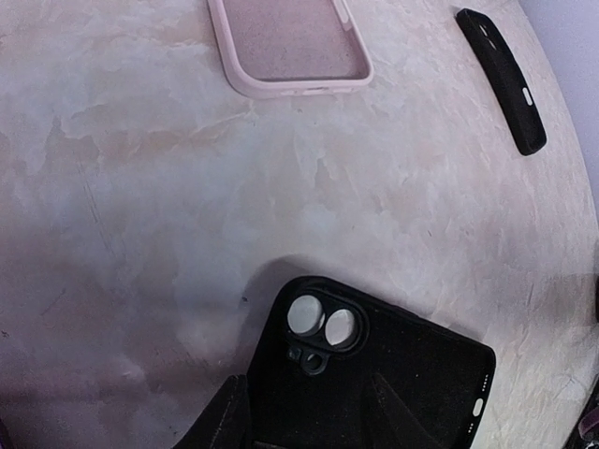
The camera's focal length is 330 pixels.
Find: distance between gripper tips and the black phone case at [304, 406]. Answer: about 3.4 cm
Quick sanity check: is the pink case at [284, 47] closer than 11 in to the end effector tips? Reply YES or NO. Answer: YES
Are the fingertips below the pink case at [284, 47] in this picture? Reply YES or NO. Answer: YES
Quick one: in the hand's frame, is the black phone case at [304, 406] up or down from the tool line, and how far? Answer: down 3.2 cm
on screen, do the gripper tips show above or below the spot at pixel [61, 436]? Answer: above
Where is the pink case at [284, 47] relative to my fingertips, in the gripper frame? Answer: left 0.9 cm; up 10.1 cm; forward 10.1 cm
